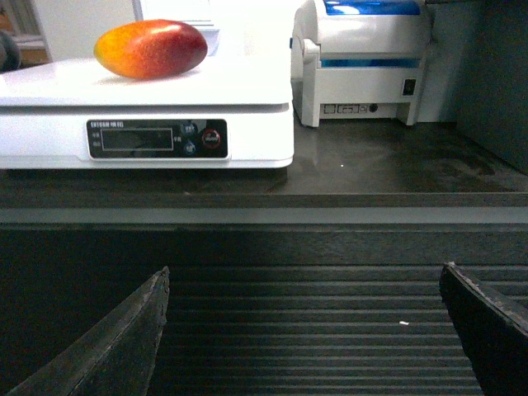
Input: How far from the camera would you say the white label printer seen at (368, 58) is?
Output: About 44.7 centimeters
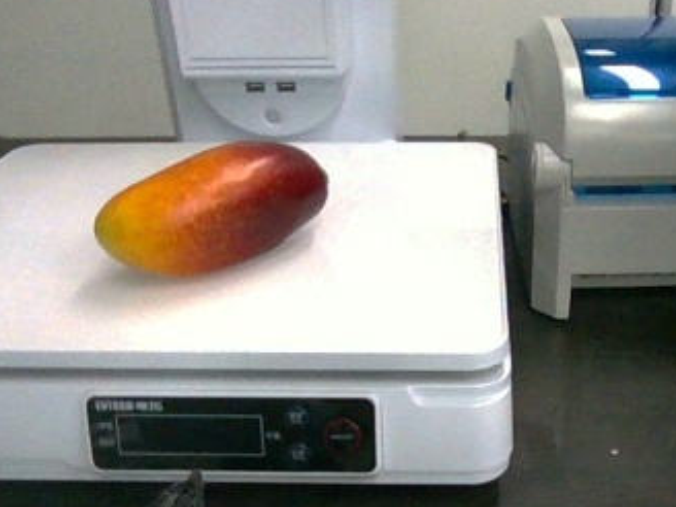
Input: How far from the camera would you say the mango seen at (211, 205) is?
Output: About 40.2 centimeters
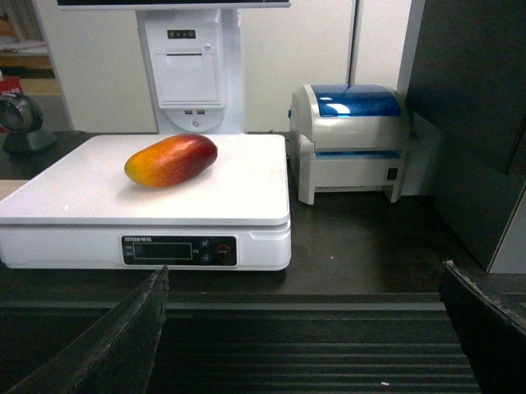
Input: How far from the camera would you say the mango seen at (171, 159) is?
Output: About 40.2 centimeters
